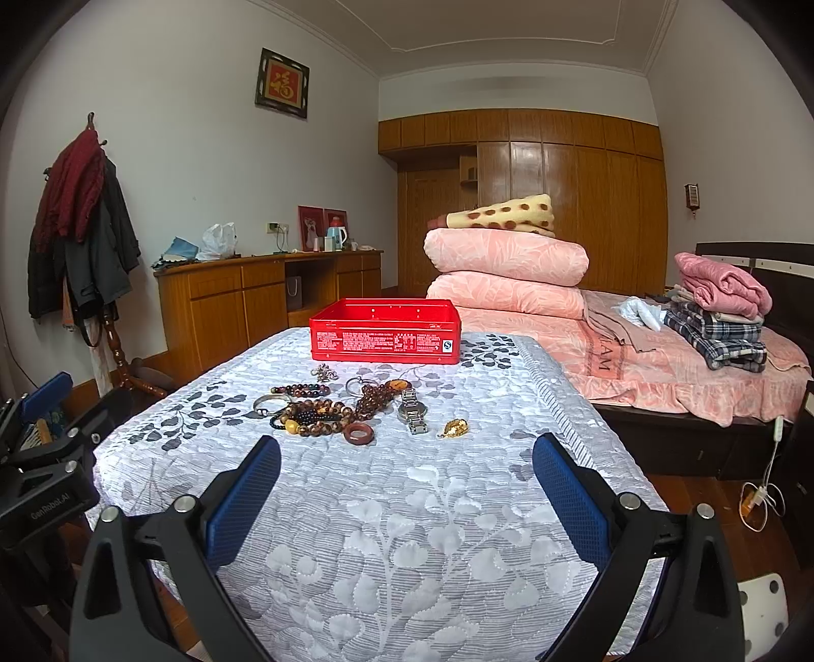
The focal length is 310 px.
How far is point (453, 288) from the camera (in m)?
1.22
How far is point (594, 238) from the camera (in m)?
2.90
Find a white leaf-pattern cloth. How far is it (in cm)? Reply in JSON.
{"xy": [407, 509], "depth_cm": 20.4}
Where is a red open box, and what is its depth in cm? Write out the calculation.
Pixel: (385, 331)
Opposite edges: (309, 329), (460, 332)
Apparent span = sqrt((460 - 309)^2 + (332 - 329)^2) = 151 px
Physical span: about 24.2 cm
Distance from the camera = focal length * physical span / apparent span = 310 * 24.2 / 151 = 49.7 cm
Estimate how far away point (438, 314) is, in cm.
70.2
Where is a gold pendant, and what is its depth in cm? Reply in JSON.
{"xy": [454, 426], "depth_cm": 31.4}
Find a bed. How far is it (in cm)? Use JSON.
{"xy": [662, 352], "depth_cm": 76.4}
